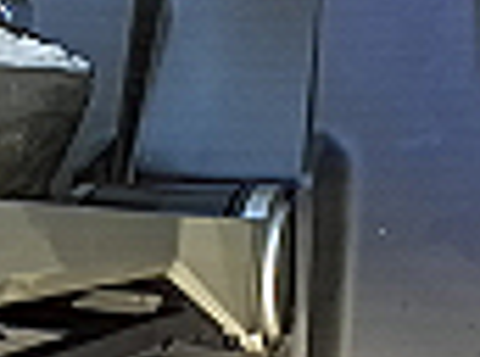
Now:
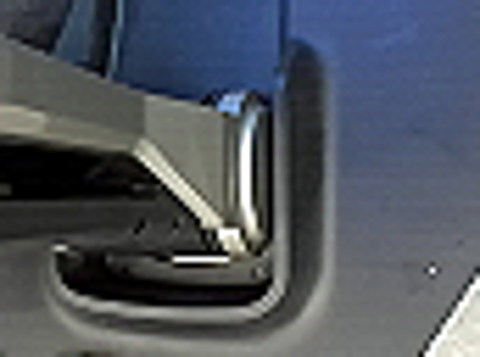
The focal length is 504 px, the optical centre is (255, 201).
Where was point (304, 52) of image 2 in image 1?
[331, 148]
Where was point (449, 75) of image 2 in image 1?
[473, 182]
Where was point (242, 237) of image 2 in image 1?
[263, 340]
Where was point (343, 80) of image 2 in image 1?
[366, 181]
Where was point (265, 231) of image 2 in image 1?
[282, 333]
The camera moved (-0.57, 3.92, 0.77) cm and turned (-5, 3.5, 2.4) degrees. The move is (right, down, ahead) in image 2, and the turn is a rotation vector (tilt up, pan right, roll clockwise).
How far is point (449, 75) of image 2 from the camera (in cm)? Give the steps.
Match in image 1: (473, 182)
Lens distortion: small
With the camera's turn undone = (473, 182) rotated by (5, -3.5, -2.4) degrees = (437, 130)
Disparity in y = 130 − 75 = 55 px
Pixels from centre = 130 − 201 = -71 px
Depth = (focal length × move down − pixels from centre × move ahead) ÷ disparity = (504 × 3.92 − (-71) × 0.77) ÷ 55 = (1975.68 − (-54.67)) ÷ 55 = 2030.35 ÷ 55 = 36.9 cm
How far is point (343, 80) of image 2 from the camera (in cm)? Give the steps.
Match in image 1: (366, 181)
Lens distortion: small
With the camera's turn undone = (366, 181) rotated by (5, -3.5, -2.4) degrees = (333, 133)
Disparity in y = 133 − 80 = 53 px
Pixels from centre = 133 − 201 = -68 px
Depth = (focal length × move down − pixels from centre × move ahead) ÷ disparity = (504 × 3.92 − (-68) × 0.77) ÷ 53 = (1975.68 − (-52.36)) ÷ 53 = 2028.04 ÷ 53 = 38.3 cm
